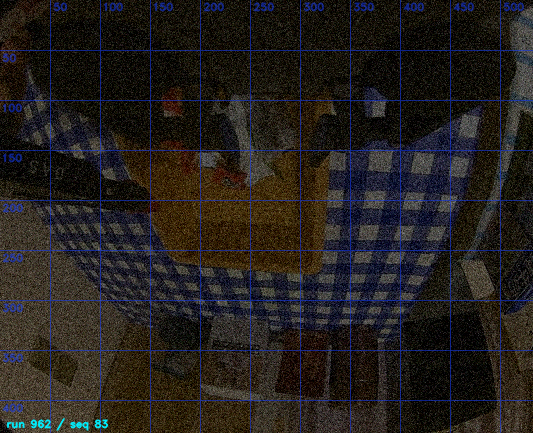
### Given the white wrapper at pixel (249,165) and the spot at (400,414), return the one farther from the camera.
The spot at (400,414).

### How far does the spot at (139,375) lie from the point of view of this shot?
58.4 centimeters.

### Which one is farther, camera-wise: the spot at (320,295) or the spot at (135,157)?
The spot at (320,295).

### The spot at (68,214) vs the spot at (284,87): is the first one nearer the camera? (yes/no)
No.

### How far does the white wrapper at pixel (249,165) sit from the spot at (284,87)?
21.5 centimeters.

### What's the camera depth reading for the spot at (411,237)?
32.6 centimeters.

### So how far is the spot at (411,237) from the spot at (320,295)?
20.6 centimeters.

